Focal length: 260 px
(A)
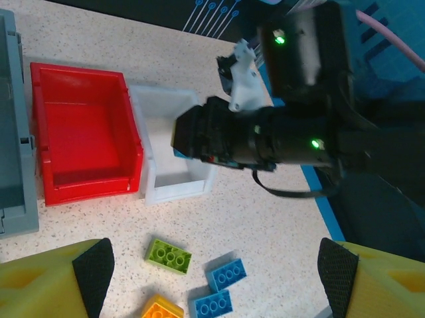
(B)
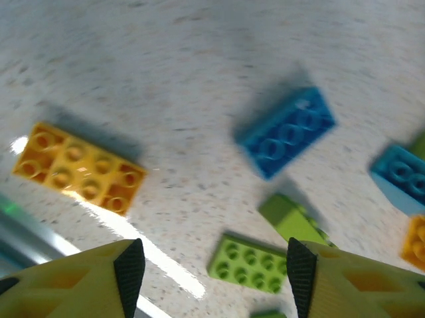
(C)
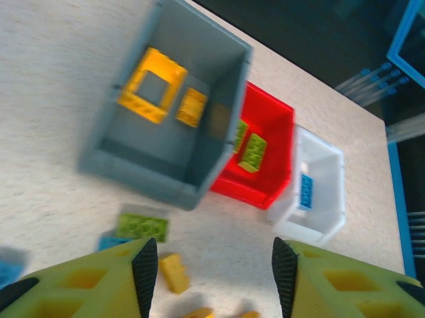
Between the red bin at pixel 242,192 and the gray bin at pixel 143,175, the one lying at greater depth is the red bin.
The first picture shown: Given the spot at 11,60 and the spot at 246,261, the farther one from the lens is the spot at 246,261.
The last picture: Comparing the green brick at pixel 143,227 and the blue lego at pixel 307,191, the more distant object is the blue lego.
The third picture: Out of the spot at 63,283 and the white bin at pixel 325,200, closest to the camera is the spot at 63,283.
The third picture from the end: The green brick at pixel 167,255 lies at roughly 388mm from the camera.
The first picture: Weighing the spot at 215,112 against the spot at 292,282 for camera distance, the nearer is the spot at 215,112.
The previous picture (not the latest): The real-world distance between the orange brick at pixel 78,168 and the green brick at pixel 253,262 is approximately 137mm.
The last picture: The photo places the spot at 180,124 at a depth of 420mm.
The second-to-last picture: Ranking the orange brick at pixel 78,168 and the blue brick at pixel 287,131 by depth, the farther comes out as the blue brick.
